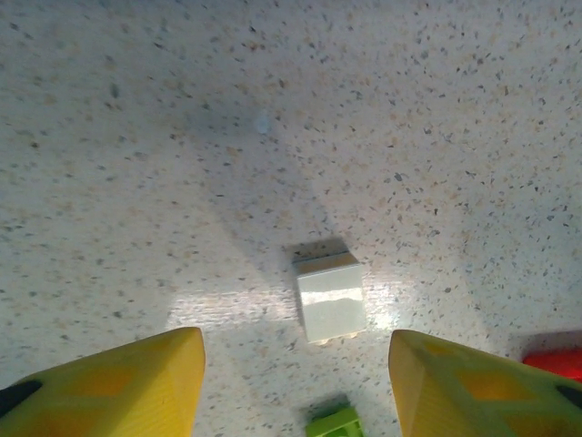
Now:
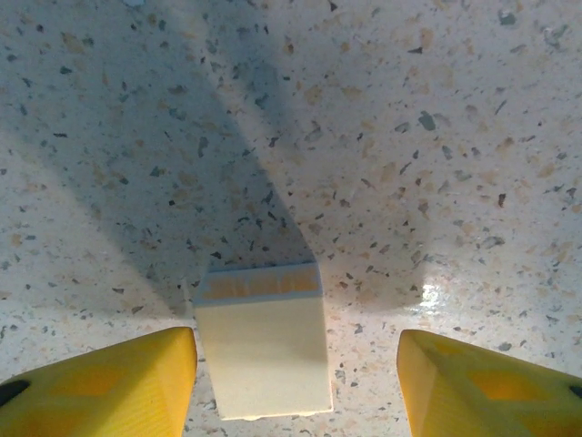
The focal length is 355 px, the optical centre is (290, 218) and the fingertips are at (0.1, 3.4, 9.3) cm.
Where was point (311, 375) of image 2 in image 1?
[351, 305]
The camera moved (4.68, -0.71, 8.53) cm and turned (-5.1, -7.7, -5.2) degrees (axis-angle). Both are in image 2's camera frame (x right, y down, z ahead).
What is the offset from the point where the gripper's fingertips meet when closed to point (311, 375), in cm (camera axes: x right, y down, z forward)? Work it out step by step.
Same point in image 1: (351, 305)
Lens distortion: small
Without the rotation = (351, 305) rotated by (5.1, 7.7, 5.2) degrees = (393, 282)
Disparity in y = 282 - 375 = -93 px
Pixels from centre = 282 - 218 = 64 px
Depth = (focal length · move down - pixels from centre · move ahead) / disparity = (355 · (-0.71) - 64 · 8.53) / (-93) = (-252.05 - 545.92) / (-93) = -797.97 / (-93) = 8.6 cm
Right of the camera = (x - centre x) · depth / focal length = (311 - 290) · 8.6 / 355 = 0.5 cm
Down from the camera = (y - centre y) · depth / focal length = (375 - 218) · 8.6 / 355 = 3.8 cm
Offset = (right, down, depth) - fingertips = (0.5, 3.8, 8.6) - (0.1, 3.4, 9.3) = (0.4, 0.4, -0.7) cm
Between the fingers? yes
